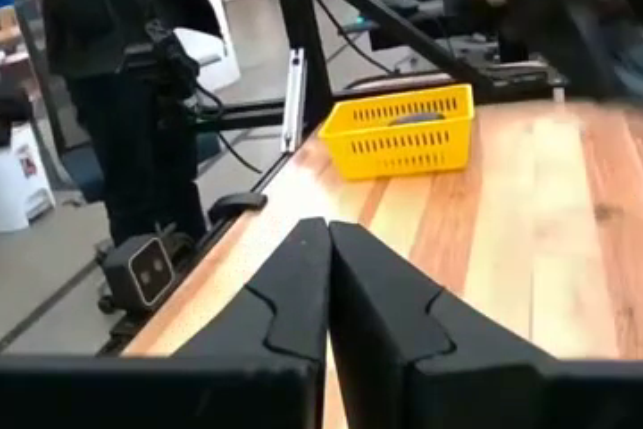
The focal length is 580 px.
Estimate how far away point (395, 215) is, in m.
0.520
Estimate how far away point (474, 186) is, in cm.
53.6
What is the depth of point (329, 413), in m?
0.325
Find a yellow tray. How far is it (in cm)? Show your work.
Position in the image: (381, 149)
Endpoints: (324, 142), (470, 125)
Size in the image = √((470 - 324)² + (142 - 125)²) = 147 px
Actual size ≈ 14.6 cm
Depth = focal length × actual size / size in the image = 580 × 14.6 / 147 = 57.6 cm
